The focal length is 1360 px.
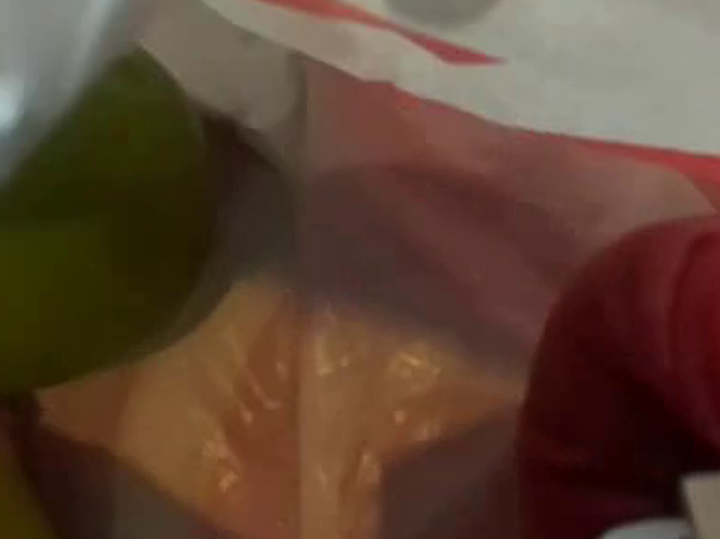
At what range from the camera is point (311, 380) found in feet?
0.86

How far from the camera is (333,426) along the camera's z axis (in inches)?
10.19

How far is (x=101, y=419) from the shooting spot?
276mm

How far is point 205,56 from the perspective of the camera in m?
0.26

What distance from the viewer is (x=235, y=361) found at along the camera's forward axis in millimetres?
268

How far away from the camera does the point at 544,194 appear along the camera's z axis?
0.792ft

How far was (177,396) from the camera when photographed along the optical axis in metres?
0.27

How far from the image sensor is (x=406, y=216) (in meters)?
0.25

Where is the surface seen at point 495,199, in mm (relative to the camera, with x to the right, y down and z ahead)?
(25, -13, 246)

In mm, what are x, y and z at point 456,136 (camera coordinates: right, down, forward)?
(18, -24, 247)

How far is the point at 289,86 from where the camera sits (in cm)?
26.0

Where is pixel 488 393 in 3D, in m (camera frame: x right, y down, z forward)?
(0.024, 0.023, 0.248)
